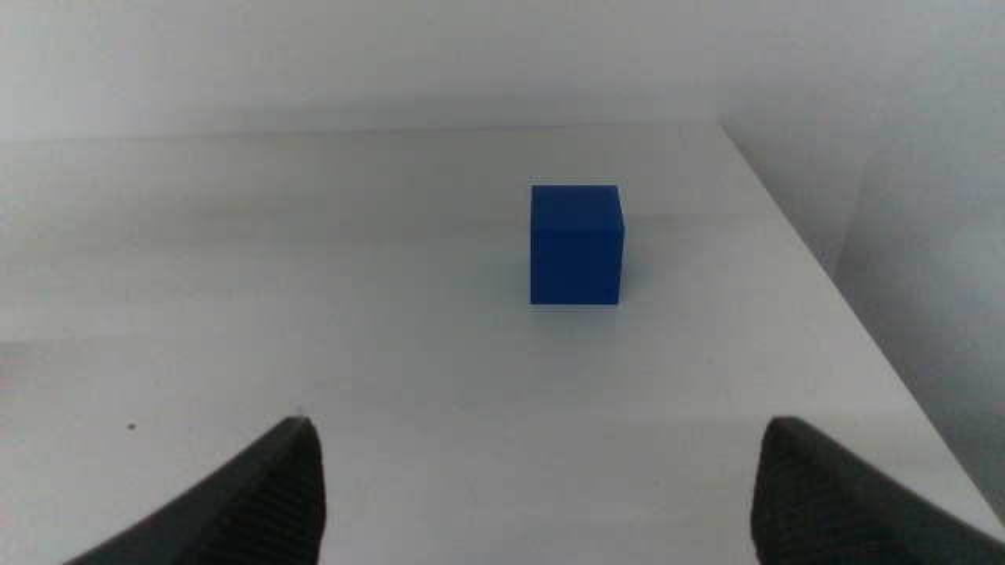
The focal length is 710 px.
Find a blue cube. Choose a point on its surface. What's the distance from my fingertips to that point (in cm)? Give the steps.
Where the fingertips would meet: at (535, 477), depth ≈ 11.9 cm
Blue cube: at (577, 244), depth ≈ 36.8 cm
Forward = object depth - fingertip depth = 36.8 - 11.9 = 24.9 cm
Right of the fingertips ≈ 3.7 cm
Down from the fingertips ≈ -5.4 cm
Total distance = √(forward² + right² + down²) = √(24.9² + 3.7² + (-5.4)²) = 25.7 cm
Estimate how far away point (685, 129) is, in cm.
59.5
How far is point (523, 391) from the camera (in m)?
0.337
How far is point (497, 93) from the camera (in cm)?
59.0
